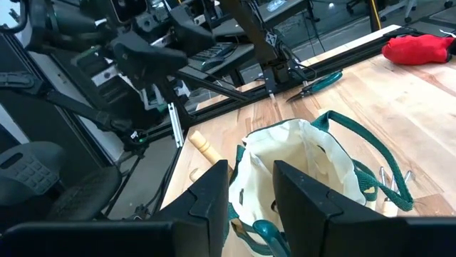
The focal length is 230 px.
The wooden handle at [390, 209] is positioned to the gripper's right.
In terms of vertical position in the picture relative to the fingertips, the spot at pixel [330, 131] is further up.
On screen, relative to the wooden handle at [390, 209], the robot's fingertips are higher.
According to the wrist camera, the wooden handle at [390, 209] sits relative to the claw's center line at 15 cm down.
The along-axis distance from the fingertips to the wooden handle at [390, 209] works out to 15 cm.
